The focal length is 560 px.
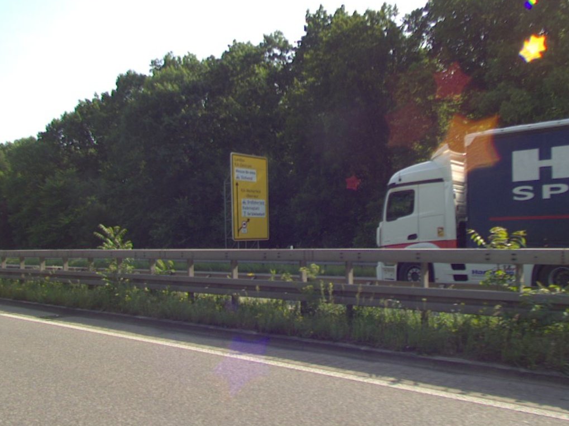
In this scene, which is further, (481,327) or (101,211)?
(101,211)

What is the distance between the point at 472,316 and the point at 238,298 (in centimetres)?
455

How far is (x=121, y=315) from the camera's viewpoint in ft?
35.8

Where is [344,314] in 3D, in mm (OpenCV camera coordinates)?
(833, 1374, 7681)

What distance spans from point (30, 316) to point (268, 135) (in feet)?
174

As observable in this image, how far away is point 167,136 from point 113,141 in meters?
9.21

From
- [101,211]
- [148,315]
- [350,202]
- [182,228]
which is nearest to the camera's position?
[148,315]

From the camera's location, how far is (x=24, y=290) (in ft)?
46.8

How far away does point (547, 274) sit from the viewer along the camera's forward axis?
12.7 meters

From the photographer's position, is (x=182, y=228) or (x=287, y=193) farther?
(x=182, y=228)

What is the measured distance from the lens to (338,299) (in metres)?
8.40

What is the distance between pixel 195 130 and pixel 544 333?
6046cm

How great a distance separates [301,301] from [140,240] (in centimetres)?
6842

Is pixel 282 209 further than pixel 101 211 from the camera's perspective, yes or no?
No

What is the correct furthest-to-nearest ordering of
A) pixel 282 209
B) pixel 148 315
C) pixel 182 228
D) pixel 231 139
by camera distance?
1. pixel 231 139
2. pixel 182 228
3. pixel 282 209
4. pixel 148 315

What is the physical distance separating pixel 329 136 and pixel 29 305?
3730cm

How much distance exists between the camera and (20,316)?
12.0 m

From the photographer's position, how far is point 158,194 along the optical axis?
2555 inches

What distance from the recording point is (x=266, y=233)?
32.6 meters

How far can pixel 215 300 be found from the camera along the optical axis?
10.2m

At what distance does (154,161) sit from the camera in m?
64.3

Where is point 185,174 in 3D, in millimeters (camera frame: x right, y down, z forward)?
(-13054, -4902, 73306)

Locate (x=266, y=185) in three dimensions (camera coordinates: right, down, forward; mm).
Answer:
(-1096, -1557, 32716)
